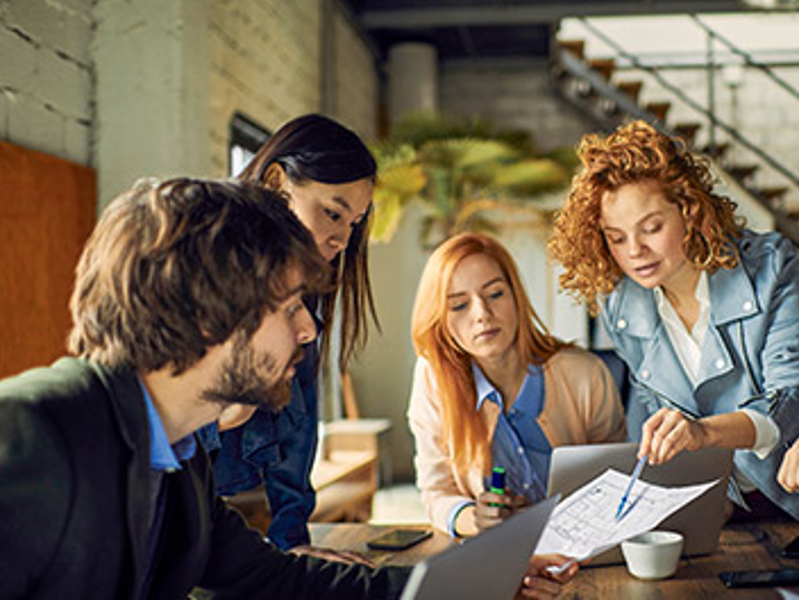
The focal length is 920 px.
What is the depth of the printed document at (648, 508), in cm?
143.3
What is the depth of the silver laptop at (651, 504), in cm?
154.4
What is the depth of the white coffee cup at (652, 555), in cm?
144.9
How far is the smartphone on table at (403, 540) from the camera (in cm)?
174.7
